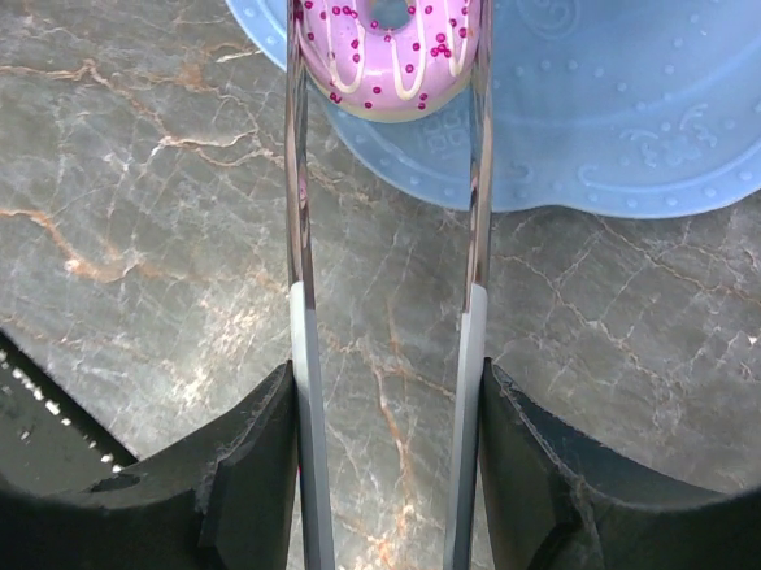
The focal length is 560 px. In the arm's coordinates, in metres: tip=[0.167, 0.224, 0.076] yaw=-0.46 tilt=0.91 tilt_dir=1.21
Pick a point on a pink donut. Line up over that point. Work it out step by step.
Pink donut: pixel (388, 44)
Going straight down, the gripper lands at: (415, 360)
Offset right in the image ≈ -0.004 m
Offset up in the image ≈ 0.101 m
Image right, in the arm's axes = (cos(yaw), sin(yaw)) = (cos(-0.46), sin(-0.46)) = (0.896, -0.444)
Image up, in the arm's axes = (-sin(yaw), cos(yaw)) = (0.444, 0.896)
Move = offset right × image right + offset up × image up = -0.004 × (0.896, -0.444) + 0.101 × (0.444, 0.896) = (0.041, 0.092) m
New position = tip + move = (0.167, 0.224) + (0.041, 0.092) = (0.208, 0.316) m
Distance to move = √(0.041² + 0.092²) = 0.101 m
Lined up before the move (within 0.02 m)? 0.101 ≥ 0.02, so no
